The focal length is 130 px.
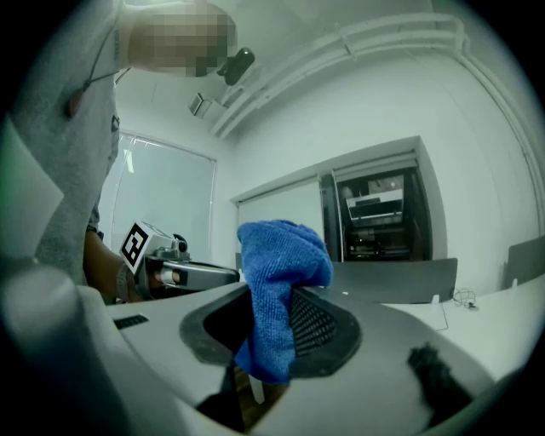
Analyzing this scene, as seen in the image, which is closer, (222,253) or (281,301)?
(281,301)

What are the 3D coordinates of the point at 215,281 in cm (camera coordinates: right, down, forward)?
(-7.0, 7.8, 14.1)

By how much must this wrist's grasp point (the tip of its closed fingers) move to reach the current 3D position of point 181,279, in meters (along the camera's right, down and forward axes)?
(-0.102, 0.021, 0.019)

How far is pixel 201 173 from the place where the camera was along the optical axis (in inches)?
63.13

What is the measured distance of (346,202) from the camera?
1.093m

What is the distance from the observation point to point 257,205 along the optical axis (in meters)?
1.653

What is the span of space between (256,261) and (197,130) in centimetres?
231.1

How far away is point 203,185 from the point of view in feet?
5.318

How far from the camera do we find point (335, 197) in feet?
3.560

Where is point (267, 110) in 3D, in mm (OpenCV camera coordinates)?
(-76, -1619, 1594)

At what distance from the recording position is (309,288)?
8.5 centimetres

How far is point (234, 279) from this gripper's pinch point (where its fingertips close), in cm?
6.8

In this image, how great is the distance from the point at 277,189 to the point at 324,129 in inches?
31.52

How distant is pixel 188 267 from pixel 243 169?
5.859 ft

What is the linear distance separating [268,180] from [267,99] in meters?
1.060

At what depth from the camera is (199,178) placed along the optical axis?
158.3cm

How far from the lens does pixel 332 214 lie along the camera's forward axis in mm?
1087

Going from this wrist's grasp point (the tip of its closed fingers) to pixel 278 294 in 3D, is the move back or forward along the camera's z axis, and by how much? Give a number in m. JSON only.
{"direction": "back", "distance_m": 0.023}

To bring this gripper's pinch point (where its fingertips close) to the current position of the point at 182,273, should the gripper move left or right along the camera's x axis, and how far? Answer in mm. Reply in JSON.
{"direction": "left", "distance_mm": 101}

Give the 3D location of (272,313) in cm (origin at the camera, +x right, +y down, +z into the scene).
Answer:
(-0.1, 6.7, 7.8)

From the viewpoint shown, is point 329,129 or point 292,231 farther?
point 329,129

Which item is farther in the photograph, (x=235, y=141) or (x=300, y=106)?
(x=235, y=141)

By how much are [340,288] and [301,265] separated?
874 millimetres

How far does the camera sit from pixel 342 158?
35.68 inches

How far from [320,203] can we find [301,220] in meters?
0.240

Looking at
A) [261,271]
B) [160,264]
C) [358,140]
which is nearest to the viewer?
[261,271]

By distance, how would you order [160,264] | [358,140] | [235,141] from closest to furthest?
[160,264], [358,140], [235,141]
